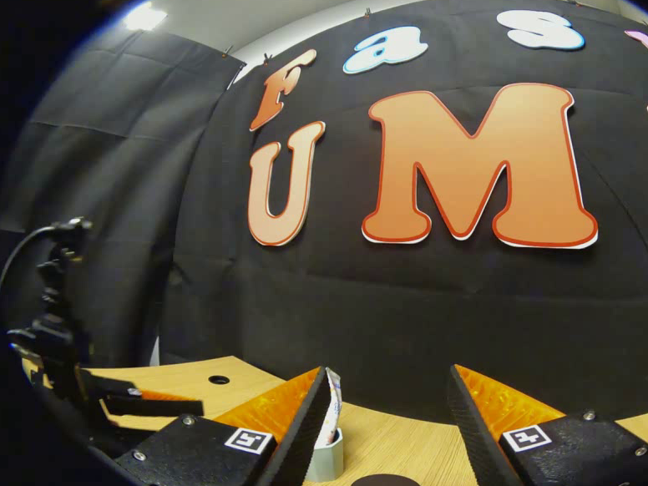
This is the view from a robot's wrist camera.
Q1. Need depth of the spot at pixel (x=346, y=67) from the camera. Give it in centimetres.
A1. About 55.9cm.

Q2. Need the farther of the spot at pixel (x=510, y=87) and the spot at pixel (x=579, y=170) from the camera.
A2. The spot at pixel (x=510, y=87).

Q3. Say the depth of the spot at pixel (x=249, y=90). Give it in centimetres.
A3. About 87.1cm.

